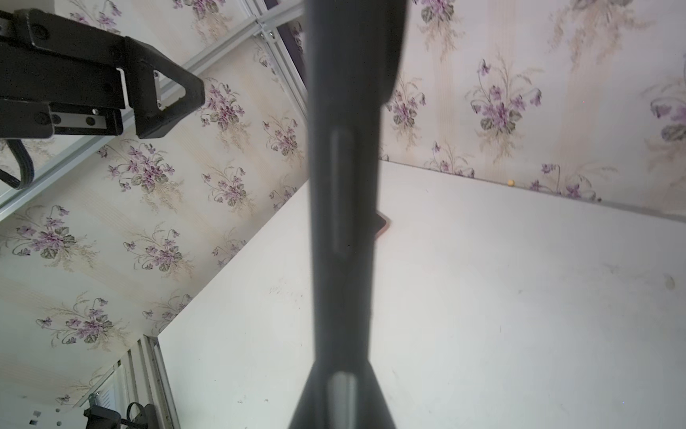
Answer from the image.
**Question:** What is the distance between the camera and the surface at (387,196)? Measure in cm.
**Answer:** 64.8

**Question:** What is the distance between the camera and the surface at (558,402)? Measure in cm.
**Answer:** 30.5

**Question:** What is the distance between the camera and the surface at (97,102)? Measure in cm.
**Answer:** 19.2

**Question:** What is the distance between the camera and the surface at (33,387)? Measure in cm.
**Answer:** 56.5

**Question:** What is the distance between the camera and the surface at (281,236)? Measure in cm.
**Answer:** 72.0

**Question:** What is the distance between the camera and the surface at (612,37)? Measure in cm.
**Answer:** 35.1

